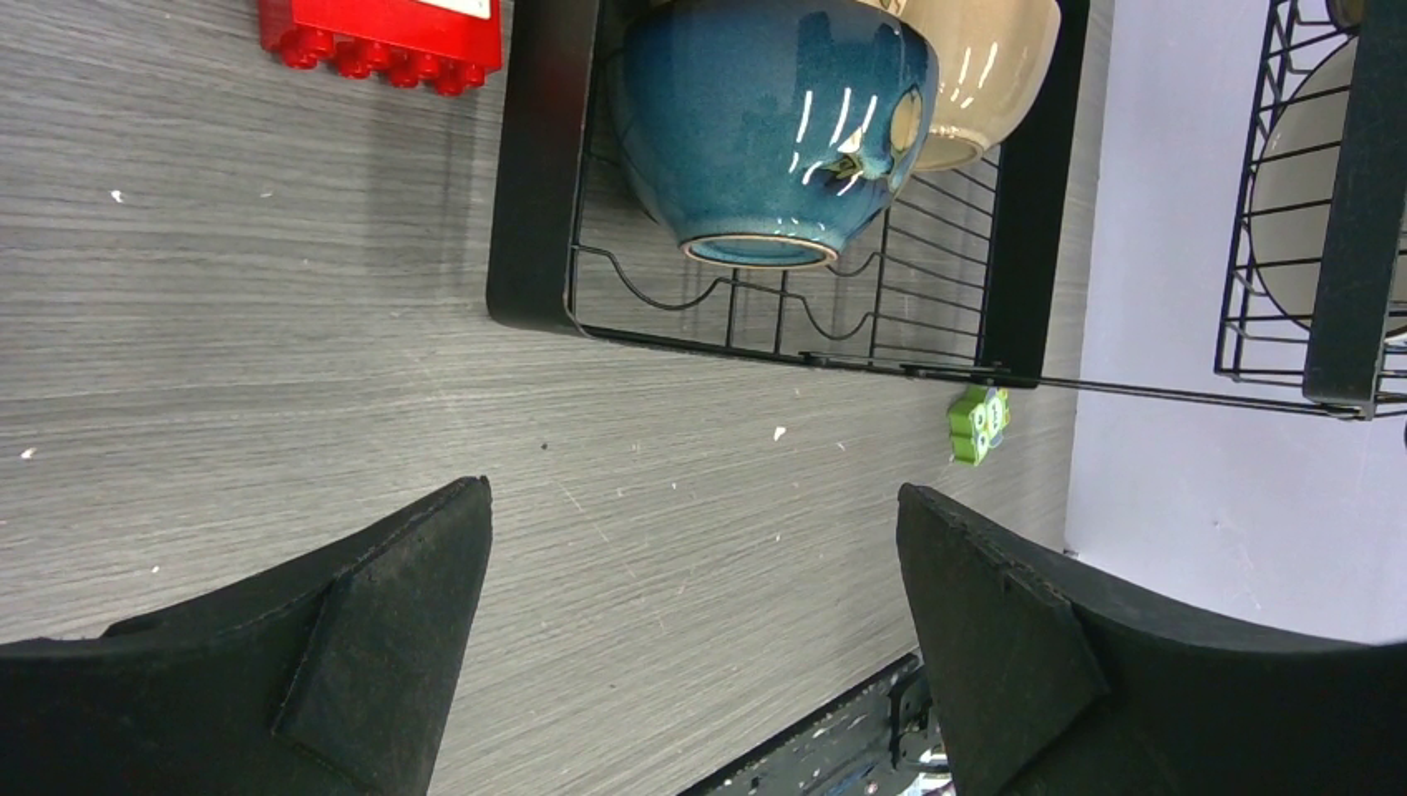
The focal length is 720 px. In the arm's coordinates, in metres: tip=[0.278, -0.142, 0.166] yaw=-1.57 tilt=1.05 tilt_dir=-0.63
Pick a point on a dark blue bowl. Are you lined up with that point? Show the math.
Dark blue bowl: pixel (769, 90)
Spot straight below the gripper: (391, 424)
Offset right in the image ≈ 0.071 m
Offset up in the image ≈ 0.105 m
Image right, in the arm's axes = (cos(yaw), sin(yaw)) = (cos(-1.57), sin(-1.57)) = (0.001, -1.000)
Image up, in the arm's axes = (-sin(yaw), cos(yaw)) = (1.000, 0.001)
Move = offset right × image right + offset up × image up = 0.071 × (0.001, -1.000) + 0.105 × (1.000, 0.001) = (0.105, -0.071) m
Target = tip + move = (0.278, -0.142) + (0.105, -0.071) = (0.383, -0.213) m
Length of the move = √(0.105² + (-0.071)²) = 0.127 m
Lined up (within 0.02 m)? 0.127 ≥ 0.02, so no
